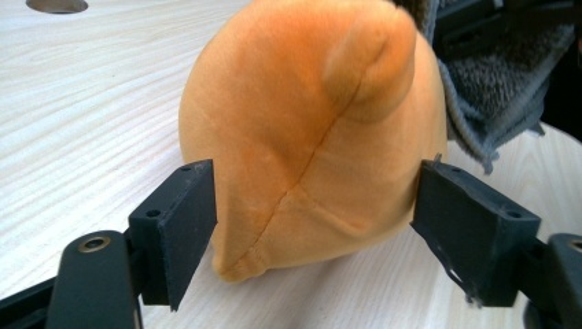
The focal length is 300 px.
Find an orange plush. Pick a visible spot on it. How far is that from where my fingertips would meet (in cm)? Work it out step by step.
Where the fingertips would meet: pixel (316, 184), depth ≈ 11.4 cm
Orange plush: pixel (312, 107), depth ≈ 9.3 cm
Forward = object depth − fingertip depth = 9.3 − 11.4 = -2.1 cm
Right of the fingertips ≈ -0.3 cm
Down from the fingertips ≈ -2.5 cm
Distance = √(forward² + right² + down²) = √((-2.1)² + (-0.3)² + (-2.5)²) = 3.3 cm
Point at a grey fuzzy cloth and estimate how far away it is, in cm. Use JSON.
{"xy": [496, 80], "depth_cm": 13.5}
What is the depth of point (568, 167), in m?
0.284
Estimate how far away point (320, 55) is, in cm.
7.3
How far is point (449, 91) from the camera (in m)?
0.142
